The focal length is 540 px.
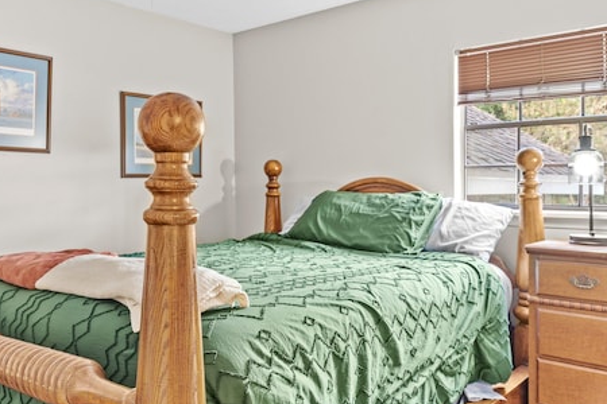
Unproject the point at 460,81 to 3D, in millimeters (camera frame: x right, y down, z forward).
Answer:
(906, -702, 3204)

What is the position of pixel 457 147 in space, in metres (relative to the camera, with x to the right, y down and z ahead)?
(0.89, -0.32, 3.21)

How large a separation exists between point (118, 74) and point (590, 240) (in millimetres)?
2798

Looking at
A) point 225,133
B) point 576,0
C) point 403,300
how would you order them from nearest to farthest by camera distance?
1. point 403,300
2. point 576,0
3. point 225,133

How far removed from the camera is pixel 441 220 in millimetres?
2844

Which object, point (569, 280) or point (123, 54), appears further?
point (123, 54)

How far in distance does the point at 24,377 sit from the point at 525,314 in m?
2.08

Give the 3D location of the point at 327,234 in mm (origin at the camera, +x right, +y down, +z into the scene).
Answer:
(122, 176, 2922)

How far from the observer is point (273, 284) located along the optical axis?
5.82ft

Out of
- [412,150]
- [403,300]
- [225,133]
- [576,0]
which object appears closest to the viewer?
[403,300]

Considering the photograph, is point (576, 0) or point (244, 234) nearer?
point (576, 0)

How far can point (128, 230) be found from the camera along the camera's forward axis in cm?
351

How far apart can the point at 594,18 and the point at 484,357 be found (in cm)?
176

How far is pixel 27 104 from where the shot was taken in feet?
9.68

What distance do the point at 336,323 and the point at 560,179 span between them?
1971 mm

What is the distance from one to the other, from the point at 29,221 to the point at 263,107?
6.11ft

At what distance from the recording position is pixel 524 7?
294 cm

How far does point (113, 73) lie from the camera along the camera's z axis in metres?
3.40

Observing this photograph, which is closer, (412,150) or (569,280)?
(569,280)

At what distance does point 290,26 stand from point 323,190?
1.22m

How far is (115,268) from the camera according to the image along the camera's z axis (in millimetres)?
1420

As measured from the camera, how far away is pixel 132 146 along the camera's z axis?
3508 mm

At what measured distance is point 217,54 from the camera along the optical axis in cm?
412
